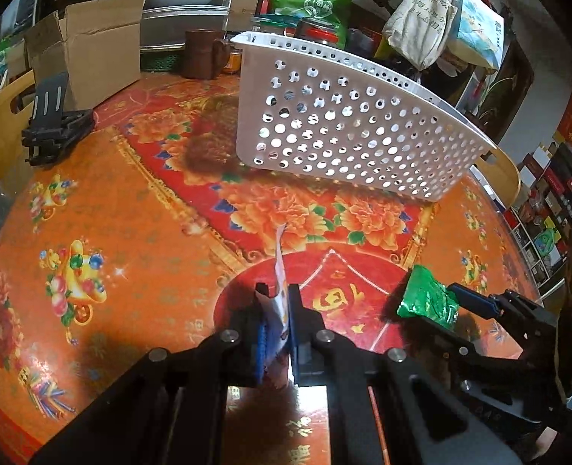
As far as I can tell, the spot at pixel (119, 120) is 23.9 centimeters from the camera.
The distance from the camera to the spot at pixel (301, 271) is 17.0 centimeters.
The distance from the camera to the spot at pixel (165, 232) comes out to 15.9 centimeters.
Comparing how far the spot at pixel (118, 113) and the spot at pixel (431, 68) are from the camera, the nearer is the spot at pixel (118, 113).
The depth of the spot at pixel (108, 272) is 12.7 centimeters.
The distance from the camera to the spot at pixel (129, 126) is 23.3 centimeters.
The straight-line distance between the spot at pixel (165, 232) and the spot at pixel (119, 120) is 22.8 centimeters.
